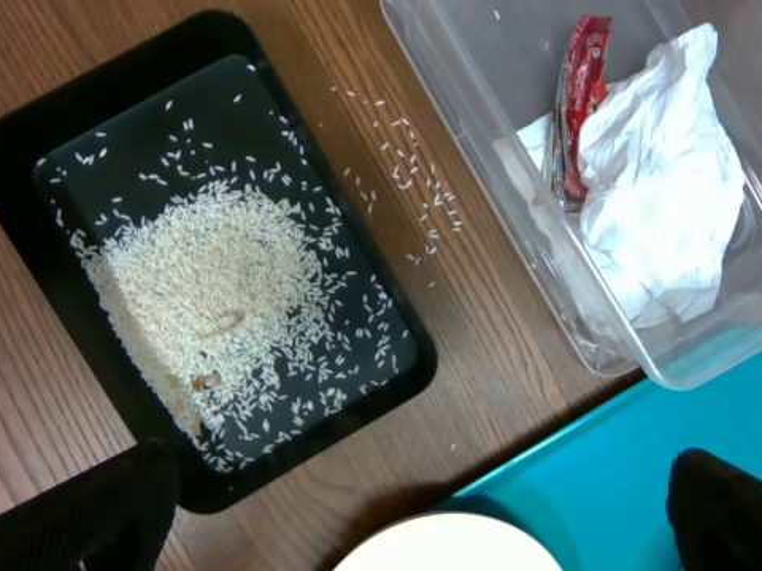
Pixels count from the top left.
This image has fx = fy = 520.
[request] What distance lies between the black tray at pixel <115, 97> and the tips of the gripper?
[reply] 34.3 centimeters.
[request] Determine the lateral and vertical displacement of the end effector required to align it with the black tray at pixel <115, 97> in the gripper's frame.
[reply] Left by 19.9 centimeters, up by 3.7 centimeters.
